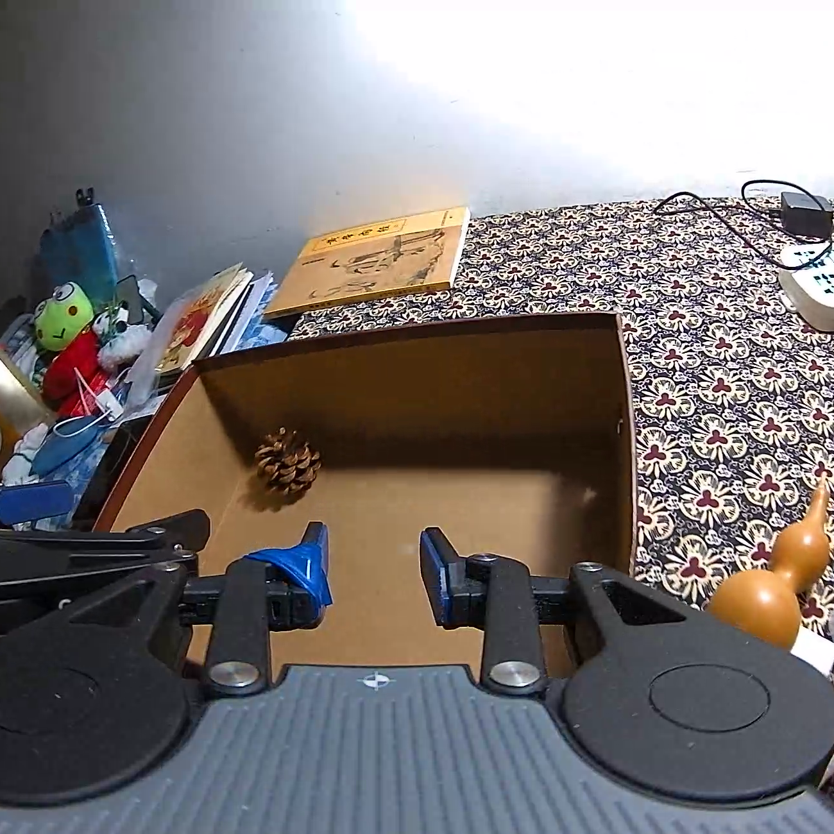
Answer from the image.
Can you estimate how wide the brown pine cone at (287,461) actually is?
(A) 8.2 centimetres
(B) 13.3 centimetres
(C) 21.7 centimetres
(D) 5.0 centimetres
(D) 5.0 centimetres
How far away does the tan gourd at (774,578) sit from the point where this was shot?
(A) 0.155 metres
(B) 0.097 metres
(A) 0.155 metres
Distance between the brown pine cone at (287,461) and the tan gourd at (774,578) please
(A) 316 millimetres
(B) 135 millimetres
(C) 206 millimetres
(A) 316 millimetres
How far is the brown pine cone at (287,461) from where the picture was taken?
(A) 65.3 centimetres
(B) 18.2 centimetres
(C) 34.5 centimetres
(C) 34.5 centimetres
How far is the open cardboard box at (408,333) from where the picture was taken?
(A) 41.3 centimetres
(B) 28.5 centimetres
(B) 28.5 centimetres
